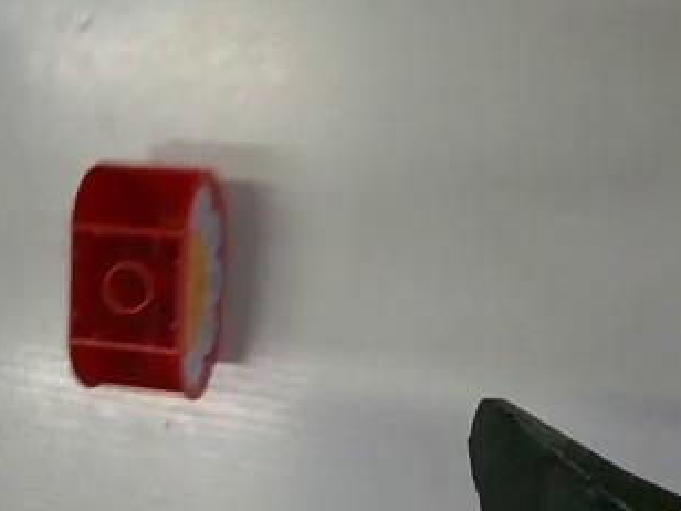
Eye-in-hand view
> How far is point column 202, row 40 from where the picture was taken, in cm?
It's about 24.6 cm away.
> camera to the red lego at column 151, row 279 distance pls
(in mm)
About 207 mm from the camera.
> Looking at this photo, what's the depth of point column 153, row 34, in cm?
That's 24.7 cm.
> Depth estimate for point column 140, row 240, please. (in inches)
Depth: 8.2 in.
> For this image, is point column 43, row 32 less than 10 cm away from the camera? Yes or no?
no
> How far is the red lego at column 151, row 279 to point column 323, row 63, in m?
Around 0.079 m.
